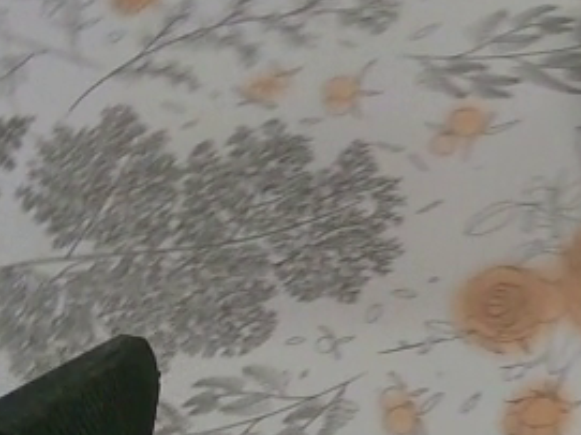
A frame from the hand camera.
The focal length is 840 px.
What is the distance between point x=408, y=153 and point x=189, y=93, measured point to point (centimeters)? about 8.7cm
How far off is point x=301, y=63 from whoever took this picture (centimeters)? about 31.9cm
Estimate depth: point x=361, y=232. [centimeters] about 29.9cm
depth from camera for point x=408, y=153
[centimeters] about 30.1cm
